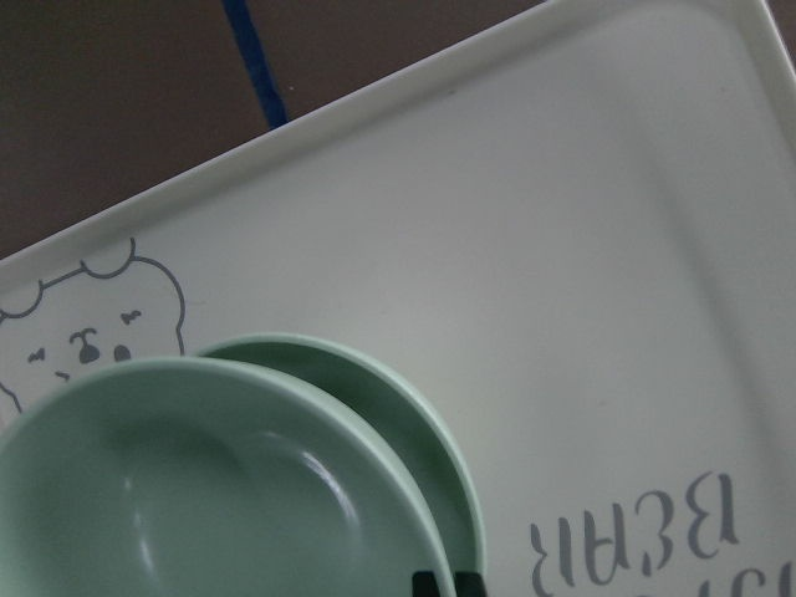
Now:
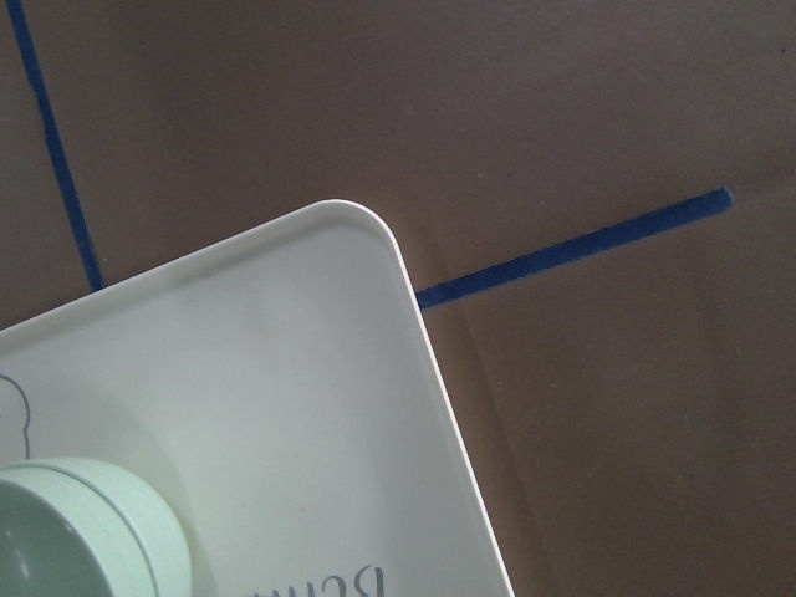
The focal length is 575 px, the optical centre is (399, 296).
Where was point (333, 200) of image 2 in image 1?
out of view
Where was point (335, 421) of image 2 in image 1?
[650, 275]
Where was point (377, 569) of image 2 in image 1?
[722, 476]
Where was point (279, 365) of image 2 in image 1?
[560, 205]
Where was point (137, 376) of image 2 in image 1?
[344, 240]
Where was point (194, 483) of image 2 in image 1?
[434, 379]
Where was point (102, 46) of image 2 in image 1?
out of view
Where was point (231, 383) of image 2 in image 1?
[488, 237]
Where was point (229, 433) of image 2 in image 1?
[486, 306]
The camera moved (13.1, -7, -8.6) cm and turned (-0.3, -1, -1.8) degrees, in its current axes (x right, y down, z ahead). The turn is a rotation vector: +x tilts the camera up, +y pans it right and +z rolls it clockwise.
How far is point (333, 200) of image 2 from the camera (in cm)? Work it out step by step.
In image 1: out of view, so can't triangulate
Estimated depth ~ 28.9 cm
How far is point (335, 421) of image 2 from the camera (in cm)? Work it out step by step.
In image 1: (650, 275)
Lens distortion: small
With the camera's turn undone = (650, 275) rotated by (0.3, 1, 1.8) degrees = (663, 280)
Shift in x = 663 - 335 = 328 px
Pixels from centre = 663 - 399 = 264 px
Depth = (focal length * move right - pixels from centre * move ahead) / shift = (575 * 13.1 - 264 * (-8.6)) / 328 = (7532.5 - (-2270.4)) / 328 = 9802.9 / 328 = 29.9 cm
